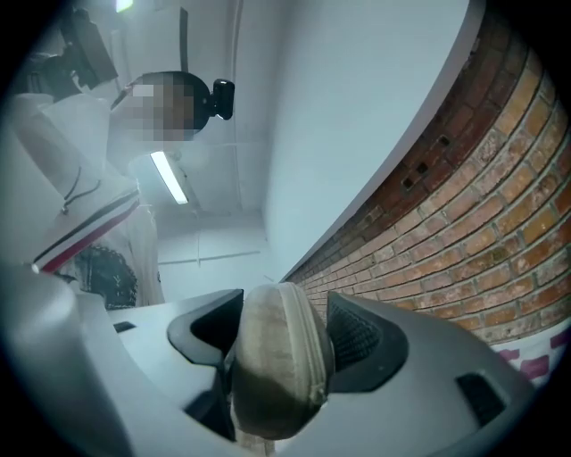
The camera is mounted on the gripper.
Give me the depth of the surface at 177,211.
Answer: Approximately 2.35m
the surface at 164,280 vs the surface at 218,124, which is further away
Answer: The surface at 164,280
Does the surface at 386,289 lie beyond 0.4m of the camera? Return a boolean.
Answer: True
